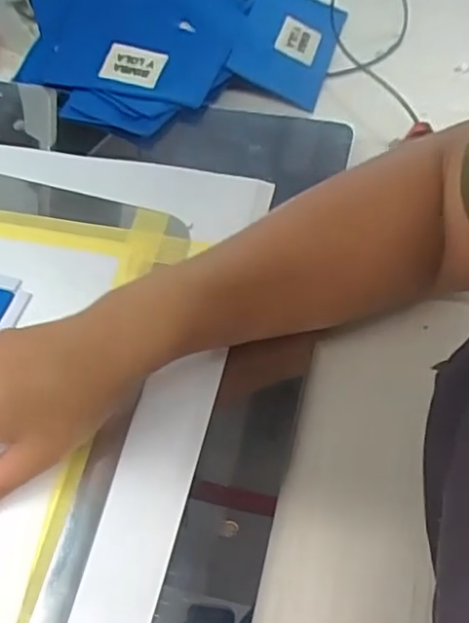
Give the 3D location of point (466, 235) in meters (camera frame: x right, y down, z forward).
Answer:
(0.124, -0.037, 0.348)

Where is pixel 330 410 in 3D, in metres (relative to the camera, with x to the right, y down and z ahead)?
(0.058, 0.063, 0.359)

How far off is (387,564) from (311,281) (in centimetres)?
16.1

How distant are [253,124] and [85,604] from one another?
0.375 meters

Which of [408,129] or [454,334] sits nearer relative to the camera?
[454,334]

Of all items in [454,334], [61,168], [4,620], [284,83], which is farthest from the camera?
[284,83]

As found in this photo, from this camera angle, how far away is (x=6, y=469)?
279 mm

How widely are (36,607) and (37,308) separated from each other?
197 mm

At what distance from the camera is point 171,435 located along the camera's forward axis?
0.330 m

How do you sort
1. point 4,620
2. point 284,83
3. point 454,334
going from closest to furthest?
point 4,620
point 454,334
point 284,83

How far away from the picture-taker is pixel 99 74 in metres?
0.519

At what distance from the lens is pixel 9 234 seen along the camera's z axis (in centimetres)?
41.9

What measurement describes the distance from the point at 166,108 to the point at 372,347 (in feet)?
0.805

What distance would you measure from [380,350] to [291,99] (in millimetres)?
255

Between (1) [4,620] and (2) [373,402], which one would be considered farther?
(2) [373,402]

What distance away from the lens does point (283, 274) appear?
0.333 metres

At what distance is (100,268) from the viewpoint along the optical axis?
405 mm

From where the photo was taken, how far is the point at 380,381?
14.37 inches

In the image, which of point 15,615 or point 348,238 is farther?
point 348,238

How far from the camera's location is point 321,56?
557 mm

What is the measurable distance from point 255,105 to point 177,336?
0.943ft

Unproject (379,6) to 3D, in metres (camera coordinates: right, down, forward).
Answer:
(0.124, -0.262, 0.601)

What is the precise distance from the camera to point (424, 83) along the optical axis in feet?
1.803
